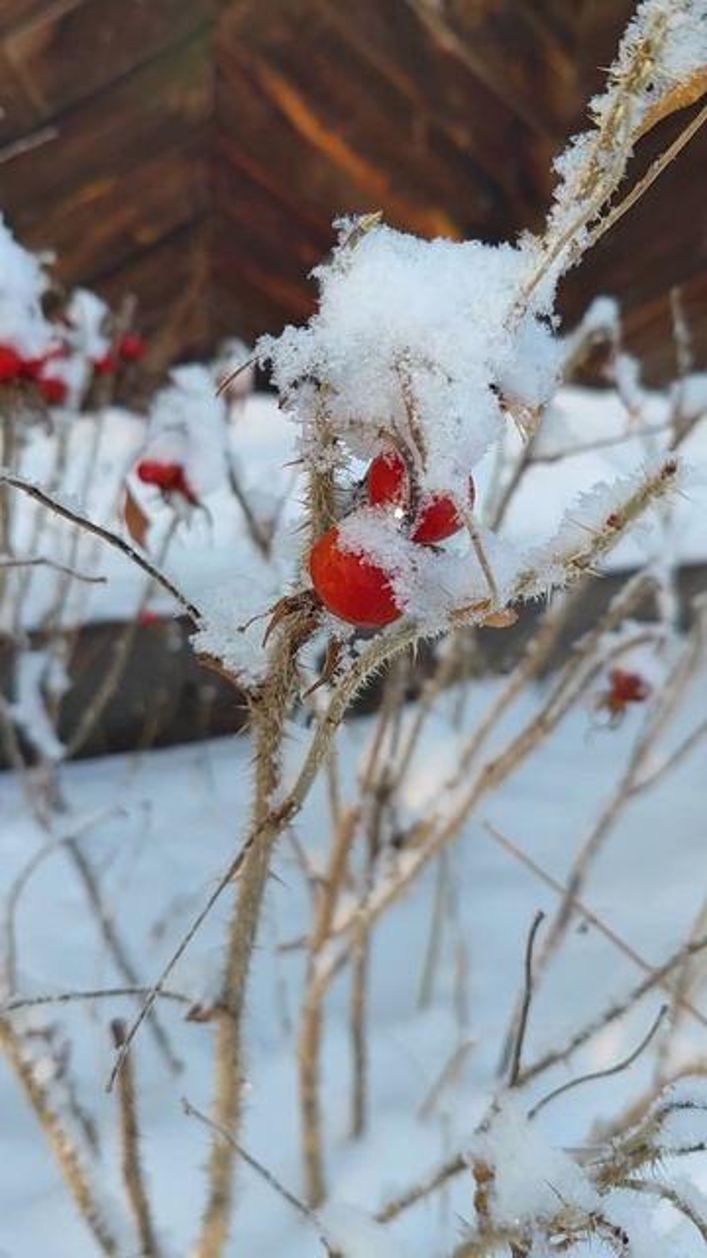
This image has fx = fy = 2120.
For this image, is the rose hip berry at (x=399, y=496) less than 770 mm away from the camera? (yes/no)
yes
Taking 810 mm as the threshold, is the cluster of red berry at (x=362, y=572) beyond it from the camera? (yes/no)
no
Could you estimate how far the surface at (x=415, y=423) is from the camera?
The z-distance from the camera to the surface at (x=415, y=423) is 409 mm.
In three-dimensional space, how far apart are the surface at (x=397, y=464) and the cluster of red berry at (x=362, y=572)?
The straight-line distance between the surface at (x=397, y=464) and the cluster of red berry at (x=362, y=572) is 23 mm.
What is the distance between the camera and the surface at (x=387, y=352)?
The scene depth at the surface at (x=387, y=352) is 412 mm.
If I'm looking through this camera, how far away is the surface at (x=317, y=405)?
The camera sees the surface at (x=317, y=405) at a depth of 419 mm.
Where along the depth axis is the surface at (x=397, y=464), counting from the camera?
Looking through the camera, the surface at (x=397, y=464) is about 421 mm away.
